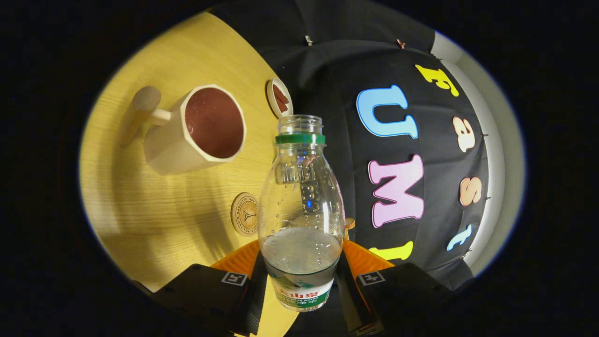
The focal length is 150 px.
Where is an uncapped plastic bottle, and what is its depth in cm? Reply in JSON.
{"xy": [301, 201], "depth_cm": 8.7}
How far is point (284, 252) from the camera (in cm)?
8.7
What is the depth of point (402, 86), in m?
0.56
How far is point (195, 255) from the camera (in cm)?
13.3
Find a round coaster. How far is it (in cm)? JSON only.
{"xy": [244, 214], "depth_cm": 25.8}
